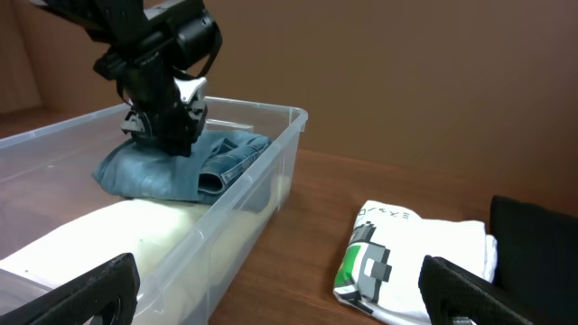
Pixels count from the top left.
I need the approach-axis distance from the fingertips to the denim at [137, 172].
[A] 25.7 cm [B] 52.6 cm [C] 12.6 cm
[A] 25.7 cm
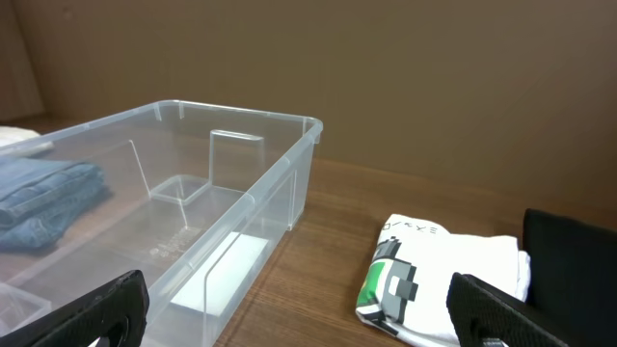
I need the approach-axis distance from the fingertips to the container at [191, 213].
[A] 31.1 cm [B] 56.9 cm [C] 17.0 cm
[A] 31.1 cm
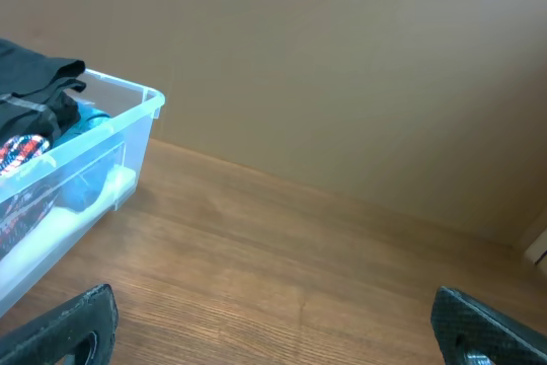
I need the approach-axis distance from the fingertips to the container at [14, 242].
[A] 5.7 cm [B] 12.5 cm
[B] 12.5 cm
